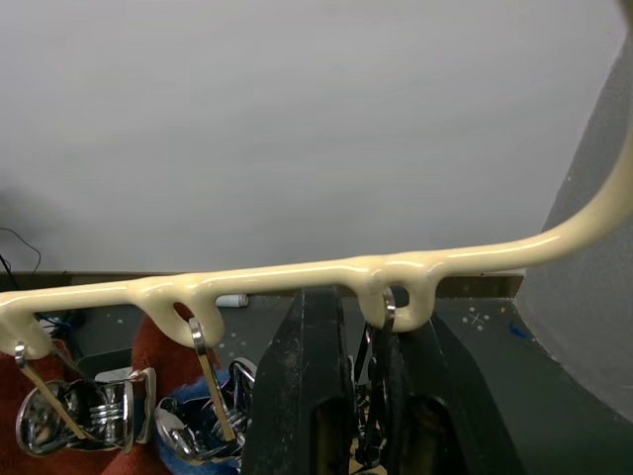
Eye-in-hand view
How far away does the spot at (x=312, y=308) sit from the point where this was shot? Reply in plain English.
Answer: 7.9 cm, roughly.
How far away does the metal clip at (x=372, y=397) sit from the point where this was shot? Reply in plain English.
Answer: 7.8 cm, roughly.
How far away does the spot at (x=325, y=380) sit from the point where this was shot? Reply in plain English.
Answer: 6.4 cm, roughly.
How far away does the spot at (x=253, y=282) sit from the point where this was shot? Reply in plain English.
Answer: 7.7 cm, roughly.
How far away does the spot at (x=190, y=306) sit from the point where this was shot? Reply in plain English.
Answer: 7.8 cm, roughly.
